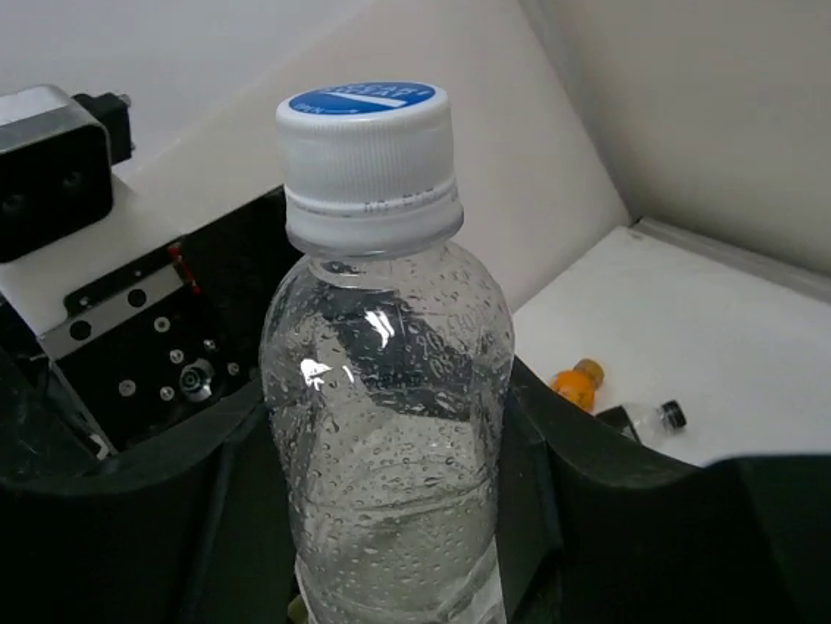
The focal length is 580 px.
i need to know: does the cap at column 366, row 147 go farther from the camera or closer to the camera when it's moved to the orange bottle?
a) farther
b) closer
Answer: a)
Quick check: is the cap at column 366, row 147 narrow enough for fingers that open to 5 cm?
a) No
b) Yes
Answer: b)
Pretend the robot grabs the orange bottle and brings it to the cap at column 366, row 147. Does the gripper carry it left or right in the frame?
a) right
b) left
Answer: b)
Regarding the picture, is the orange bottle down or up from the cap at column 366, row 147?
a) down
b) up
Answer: a)
